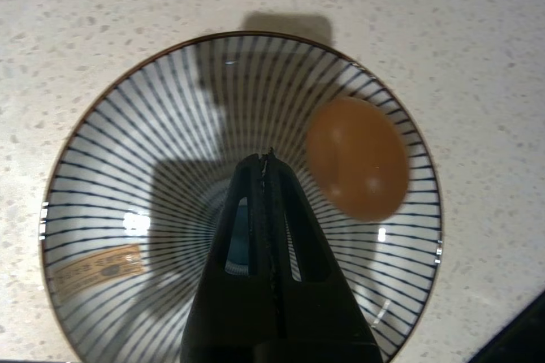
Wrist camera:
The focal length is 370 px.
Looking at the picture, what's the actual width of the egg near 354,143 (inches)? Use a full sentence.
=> Measured across, the egg near 354,143 comes to 1.6 inches.
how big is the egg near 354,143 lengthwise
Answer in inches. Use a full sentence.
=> The real-world length of the egg near 354,143 comes to approximately 2.3 inches.
